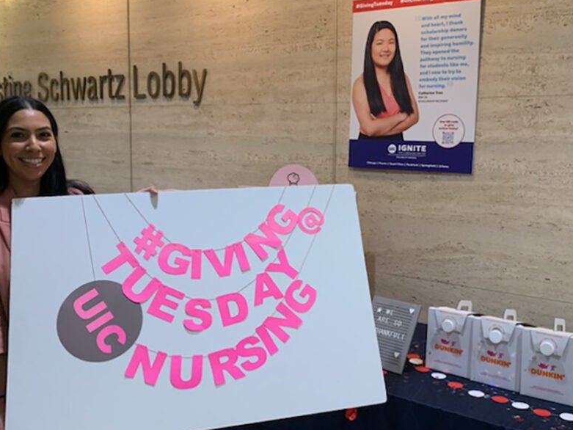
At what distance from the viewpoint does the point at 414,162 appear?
260cm

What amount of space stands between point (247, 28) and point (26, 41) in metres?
2.00

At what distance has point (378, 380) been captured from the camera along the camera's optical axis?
5.04 ft

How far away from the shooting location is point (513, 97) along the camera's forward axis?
2.32 metres

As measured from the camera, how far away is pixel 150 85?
11.6 ft

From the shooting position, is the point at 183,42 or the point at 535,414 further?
the point at 183,42

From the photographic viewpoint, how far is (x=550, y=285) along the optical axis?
2297 millimetres

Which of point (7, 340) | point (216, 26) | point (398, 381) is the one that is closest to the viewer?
point (7, 340)

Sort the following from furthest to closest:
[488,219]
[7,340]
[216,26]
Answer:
[216,26] → [488,219] → [7,340]

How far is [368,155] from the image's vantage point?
273cm

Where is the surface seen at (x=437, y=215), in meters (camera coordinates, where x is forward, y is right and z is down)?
(2.57, 0.69, 0.00)

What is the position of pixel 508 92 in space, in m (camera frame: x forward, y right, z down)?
(2.33, 0.93, -0.51)

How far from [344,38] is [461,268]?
1.23 meters

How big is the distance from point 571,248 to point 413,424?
3.29ft

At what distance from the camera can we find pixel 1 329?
1.52 metres

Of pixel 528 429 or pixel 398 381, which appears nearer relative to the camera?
pixel 528 429

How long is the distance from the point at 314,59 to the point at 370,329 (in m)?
1.68

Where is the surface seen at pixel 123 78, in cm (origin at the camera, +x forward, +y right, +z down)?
(368, -102, -86)

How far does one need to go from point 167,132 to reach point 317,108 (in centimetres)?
106

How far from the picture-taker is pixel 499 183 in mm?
2385

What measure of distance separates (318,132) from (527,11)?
111 cm

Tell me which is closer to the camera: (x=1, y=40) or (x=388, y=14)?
(x=388, y=14)

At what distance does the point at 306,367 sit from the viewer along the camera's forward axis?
59.4 inches
